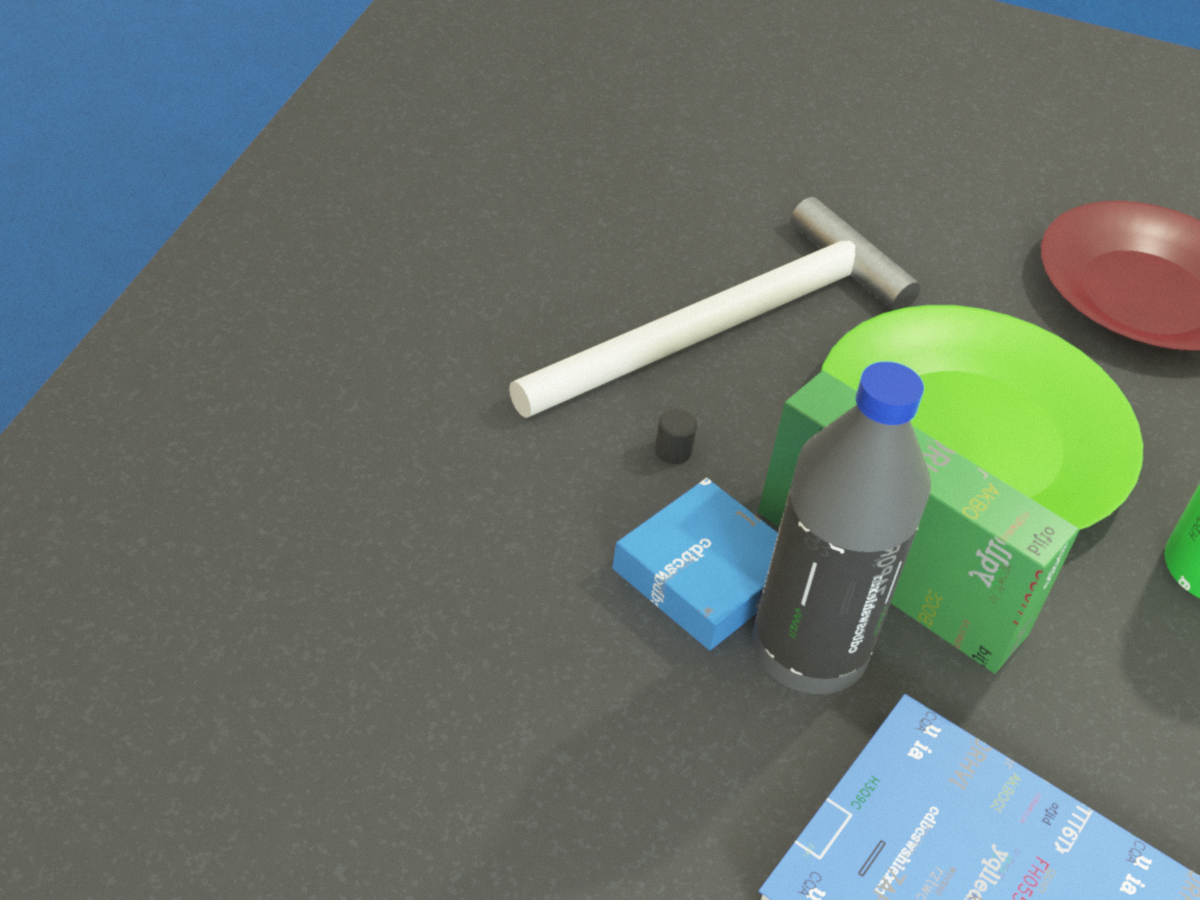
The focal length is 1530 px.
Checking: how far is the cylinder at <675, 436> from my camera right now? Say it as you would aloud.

Ninety-four centimetres

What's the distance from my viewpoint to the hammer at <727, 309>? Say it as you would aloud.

One hundred three centimetres

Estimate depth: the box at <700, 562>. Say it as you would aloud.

Eighty-eight centimetres

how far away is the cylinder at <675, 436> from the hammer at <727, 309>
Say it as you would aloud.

Thirteen centimetres

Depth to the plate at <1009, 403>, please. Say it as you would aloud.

One hundred two centimetres

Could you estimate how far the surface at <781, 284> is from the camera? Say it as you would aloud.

One hundred five centimetres

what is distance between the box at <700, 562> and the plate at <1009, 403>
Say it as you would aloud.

Twenty-eight centimetres

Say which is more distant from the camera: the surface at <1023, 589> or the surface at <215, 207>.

The surface at <215, 207>

